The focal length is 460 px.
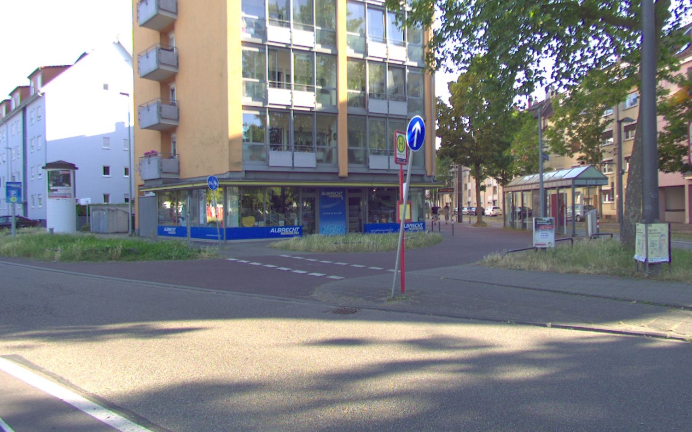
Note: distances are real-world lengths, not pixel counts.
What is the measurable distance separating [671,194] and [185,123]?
38.3 metres

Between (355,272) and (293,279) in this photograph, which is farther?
(355,272)

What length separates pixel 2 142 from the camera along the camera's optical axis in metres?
57.7

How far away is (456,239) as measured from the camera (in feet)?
71.9

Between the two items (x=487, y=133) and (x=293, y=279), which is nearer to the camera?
(x=293, y=279)

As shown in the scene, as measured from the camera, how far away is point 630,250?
1276cm

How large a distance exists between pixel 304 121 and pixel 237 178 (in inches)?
191

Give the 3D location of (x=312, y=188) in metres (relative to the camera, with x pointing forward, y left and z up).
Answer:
(22.85, 1.64, 1.34)

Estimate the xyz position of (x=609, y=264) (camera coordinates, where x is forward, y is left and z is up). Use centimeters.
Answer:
(1136, -657, -118)

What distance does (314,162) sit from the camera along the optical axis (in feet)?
69.9

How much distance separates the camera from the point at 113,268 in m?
13.6

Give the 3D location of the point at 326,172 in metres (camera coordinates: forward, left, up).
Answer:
(21.73, 0.94, 2.00)

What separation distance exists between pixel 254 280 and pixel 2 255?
41.6 feet

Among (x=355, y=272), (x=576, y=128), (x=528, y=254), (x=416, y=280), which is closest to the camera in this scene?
(x=416, y=280)

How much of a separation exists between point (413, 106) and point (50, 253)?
1744cm

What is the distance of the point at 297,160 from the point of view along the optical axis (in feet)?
68.9

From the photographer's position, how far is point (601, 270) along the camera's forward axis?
10962 mm

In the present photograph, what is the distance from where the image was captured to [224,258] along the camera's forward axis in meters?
15.5

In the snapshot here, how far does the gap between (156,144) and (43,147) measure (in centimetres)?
2377

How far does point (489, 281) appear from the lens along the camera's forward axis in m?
10.2

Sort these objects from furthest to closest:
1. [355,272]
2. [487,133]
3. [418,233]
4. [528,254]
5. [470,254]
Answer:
1. [487,133]
2. [418,233]
3. [470,254]
4. [528,254]
5. [355,272]

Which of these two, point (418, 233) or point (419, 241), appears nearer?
point (419, 241)

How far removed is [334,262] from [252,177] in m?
7.78
